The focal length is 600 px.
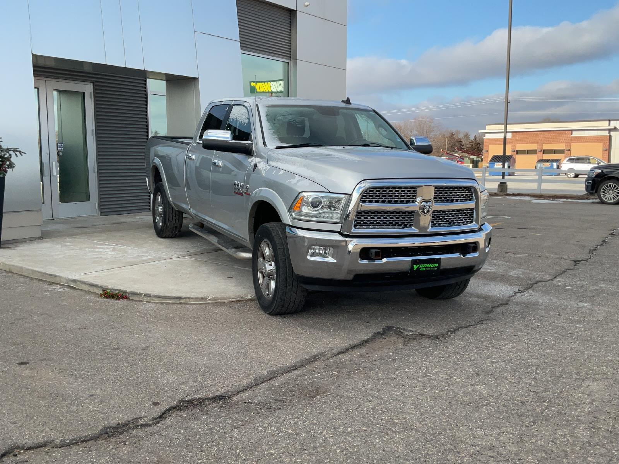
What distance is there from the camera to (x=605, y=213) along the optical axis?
609 inches

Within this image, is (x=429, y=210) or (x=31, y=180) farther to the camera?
(x=31, y=180)

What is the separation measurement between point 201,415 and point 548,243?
26.8 feet

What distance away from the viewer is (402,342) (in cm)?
471

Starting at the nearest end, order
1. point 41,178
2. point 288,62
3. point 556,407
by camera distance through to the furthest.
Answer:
point 556,407 → point 41,178 → point 288,62

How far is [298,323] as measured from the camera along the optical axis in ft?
17.0

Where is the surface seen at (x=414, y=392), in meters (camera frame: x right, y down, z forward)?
(0.65, 1.00, 3.72)

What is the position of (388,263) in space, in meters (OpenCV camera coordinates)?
(0.62, 0.25, 4.75)

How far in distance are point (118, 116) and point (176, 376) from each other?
992 cm

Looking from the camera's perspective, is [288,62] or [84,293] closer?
[84,293]

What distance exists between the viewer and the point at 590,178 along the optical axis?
1892cm

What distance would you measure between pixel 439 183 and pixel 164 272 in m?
3.55

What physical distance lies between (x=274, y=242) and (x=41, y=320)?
85.6 inches

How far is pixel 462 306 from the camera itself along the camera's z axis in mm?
5867

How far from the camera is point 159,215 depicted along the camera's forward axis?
31.2ft

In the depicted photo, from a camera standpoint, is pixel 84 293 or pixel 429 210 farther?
pixel 84 293

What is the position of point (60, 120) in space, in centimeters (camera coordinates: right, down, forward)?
(-494, -221, 1189)

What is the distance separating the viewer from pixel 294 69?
16062 mm

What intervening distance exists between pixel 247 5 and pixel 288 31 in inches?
60.1

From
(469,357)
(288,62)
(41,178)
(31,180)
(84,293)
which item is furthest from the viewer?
(288,62)

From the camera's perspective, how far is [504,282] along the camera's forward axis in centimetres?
694

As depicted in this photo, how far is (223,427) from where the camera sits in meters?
3.23

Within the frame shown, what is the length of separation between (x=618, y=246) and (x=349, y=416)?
800 cm
